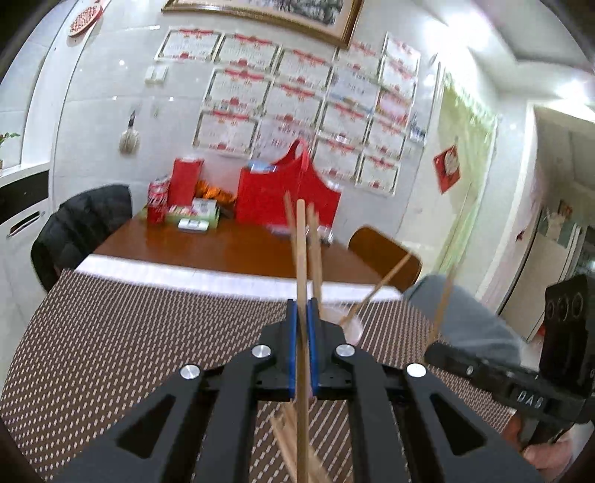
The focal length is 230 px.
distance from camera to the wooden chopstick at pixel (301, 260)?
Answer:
14.5 cm
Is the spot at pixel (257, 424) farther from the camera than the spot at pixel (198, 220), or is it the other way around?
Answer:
The spot at pixel (198, 220)
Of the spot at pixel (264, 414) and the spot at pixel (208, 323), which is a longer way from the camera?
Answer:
The spot at pixel (208, 323)
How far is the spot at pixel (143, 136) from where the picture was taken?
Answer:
74.8 cm
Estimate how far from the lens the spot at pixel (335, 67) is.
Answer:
86.5 cm
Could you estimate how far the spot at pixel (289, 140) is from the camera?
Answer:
97.3 cm
